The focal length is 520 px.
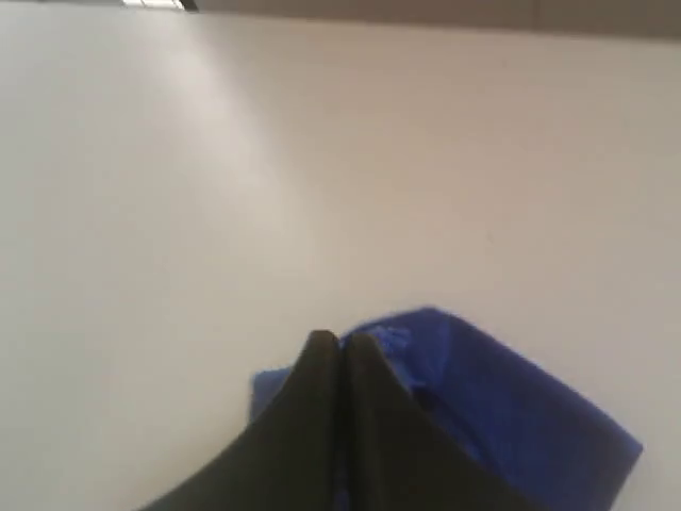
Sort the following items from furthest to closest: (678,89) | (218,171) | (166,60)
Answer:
(166,60) > (218,171) > (678,89)

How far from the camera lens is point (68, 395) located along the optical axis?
425mm

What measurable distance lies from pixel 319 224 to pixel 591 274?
8.44 inches

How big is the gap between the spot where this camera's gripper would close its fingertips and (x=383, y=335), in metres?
0.26

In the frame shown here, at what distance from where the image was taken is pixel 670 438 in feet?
1.01

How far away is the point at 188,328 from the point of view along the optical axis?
43.0 cm

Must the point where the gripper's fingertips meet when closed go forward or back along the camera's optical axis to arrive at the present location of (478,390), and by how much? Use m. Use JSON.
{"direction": "forward", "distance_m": 0.216}

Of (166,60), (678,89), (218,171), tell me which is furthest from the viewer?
(166,60)

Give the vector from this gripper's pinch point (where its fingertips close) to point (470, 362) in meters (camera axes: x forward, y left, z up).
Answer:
(0.227, -0.087, -0.053)

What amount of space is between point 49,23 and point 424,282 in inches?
29.47

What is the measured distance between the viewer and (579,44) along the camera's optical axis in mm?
488

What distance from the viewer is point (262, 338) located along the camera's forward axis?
1.339 ft

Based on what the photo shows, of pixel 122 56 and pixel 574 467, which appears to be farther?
pixel 122 56

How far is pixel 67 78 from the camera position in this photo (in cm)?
70.4

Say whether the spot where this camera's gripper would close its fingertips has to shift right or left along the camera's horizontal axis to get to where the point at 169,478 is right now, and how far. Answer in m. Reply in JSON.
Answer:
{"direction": "left", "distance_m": 0.116}

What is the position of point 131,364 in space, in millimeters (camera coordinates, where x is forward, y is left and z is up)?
(426, 167, -105)

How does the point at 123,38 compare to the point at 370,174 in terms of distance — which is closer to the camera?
the point at 370,174

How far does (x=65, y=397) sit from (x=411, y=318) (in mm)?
284

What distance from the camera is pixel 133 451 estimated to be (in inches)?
15.08

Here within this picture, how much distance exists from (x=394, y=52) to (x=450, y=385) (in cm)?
36.0

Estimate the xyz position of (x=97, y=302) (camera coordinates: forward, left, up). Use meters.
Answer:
(0.471, 0.215, -0.062)

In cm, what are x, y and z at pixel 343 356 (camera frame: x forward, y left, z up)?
(10.3, -0.1, -2.4)

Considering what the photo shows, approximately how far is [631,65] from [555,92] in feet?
0.22

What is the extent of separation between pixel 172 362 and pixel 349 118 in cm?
27.7

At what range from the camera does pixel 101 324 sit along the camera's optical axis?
0.46m

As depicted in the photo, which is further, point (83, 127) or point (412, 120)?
point (83, 127)

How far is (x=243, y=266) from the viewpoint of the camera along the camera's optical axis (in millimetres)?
451
